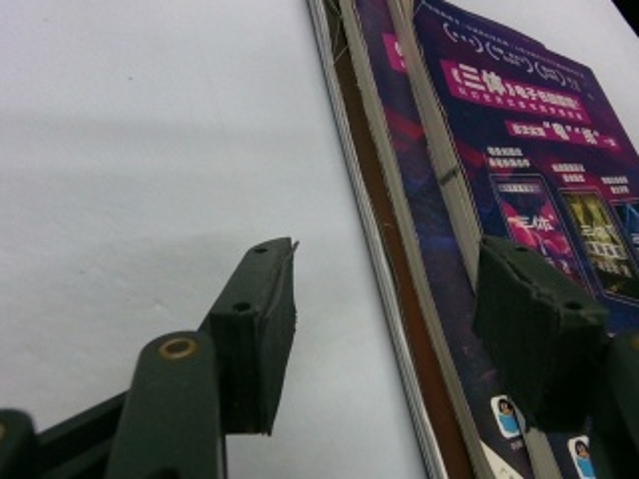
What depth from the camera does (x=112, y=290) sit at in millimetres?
121

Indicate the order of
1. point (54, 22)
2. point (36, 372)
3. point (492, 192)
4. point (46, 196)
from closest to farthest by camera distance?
point (36, 372), point (46, 196), point (54, 22), point (492, 192)

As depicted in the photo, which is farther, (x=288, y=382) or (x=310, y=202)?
(x=310, y=202)

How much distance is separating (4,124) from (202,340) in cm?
10.6

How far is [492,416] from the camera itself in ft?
0.449

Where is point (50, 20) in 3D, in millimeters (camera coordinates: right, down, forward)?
(-91, -74, 153)

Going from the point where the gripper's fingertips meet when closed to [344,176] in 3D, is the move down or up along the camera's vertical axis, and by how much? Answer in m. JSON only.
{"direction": "up", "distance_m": 0.033}

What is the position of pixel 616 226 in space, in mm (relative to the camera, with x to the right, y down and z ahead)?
(155, -7, 215)

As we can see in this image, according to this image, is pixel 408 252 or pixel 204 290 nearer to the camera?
pixel 204 290

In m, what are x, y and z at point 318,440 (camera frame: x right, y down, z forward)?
(0.000, 0.057, 0.123)

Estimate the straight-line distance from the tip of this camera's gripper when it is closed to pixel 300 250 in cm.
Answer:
4.7

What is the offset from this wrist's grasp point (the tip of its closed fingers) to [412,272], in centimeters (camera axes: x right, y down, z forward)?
(1.7, 0.5, 4.7)

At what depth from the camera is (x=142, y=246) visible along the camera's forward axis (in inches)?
5.12

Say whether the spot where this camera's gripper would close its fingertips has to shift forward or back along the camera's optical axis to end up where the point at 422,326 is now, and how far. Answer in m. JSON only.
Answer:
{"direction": "forward", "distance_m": 0.038}

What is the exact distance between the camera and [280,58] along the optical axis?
0.195 m

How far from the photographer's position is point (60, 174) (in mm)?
130

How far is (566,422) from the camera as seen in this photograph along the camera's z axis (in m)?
0.074

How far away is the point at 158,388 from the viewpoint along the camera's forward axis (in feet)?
0.195

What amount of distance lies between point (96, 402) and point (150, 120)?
0.299 feet

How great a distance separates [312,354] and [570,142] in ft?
0.645

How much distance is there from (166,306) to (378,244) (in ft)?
0.249

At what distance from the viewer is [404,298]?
0.153 m

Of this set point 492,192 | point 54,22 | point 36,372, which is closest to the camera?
point 36,372

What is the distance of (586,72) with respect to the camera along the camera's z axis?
298mm

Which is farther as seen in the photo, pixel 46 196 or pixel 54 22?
pixel 54 22

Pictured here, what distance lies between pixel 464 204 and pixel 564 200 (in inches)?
2.75

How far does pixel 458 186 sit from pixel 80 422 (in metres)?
0.152
